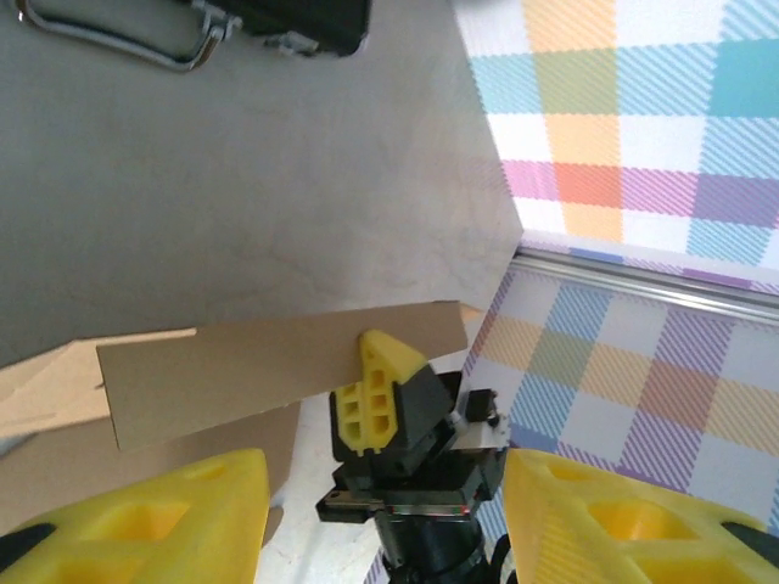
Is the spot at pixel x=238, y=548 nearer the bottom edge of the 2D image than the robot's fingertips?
Yes.

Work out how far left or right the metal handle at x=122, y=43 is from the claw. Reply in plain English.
Close to 5.8 in left.

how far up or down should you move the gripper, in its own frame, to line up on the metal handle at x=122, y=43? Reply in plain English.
The metal handle at x=122, y=43 is 3.2 in up.

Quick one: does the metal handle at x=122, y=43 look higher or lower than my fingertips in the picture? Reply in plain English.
In the picture, the metal handle at x=122, y=43 appears higher than the fingertips.

